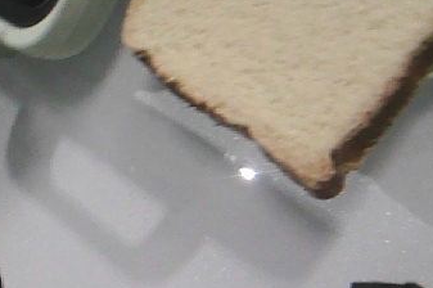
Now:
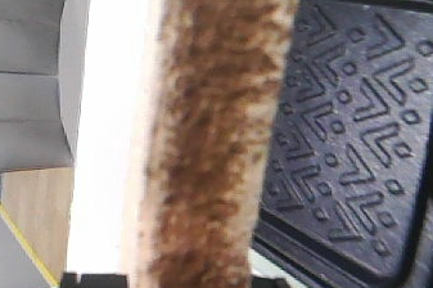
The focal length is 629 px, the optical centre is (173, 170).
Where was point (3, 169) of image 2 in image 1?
out of view
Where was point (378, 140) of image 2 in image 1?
out of view
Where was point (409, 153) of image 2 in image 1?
out of view
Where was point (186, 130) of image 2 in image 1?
out of view
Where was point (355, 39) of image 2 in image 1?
out of view
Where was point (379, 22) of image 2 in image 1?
out of view
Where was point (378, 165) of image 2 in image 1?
out of view
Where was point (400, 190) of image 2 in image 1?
out of view
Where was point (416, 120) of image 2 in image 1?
out of view
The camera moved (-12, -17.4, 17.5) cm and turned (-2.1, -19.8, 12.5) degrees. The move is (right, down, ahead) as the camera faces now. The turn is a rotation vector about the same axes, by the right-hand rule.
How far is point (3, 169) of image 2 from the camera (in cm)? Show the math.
Match in image 1: out of view, so can't triangulate
Depth: about 135.7 cm
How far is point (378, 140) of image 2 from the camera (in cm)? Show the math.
Match in image 1: out of view, so can't triangulate
Depth: about 24.0 cm
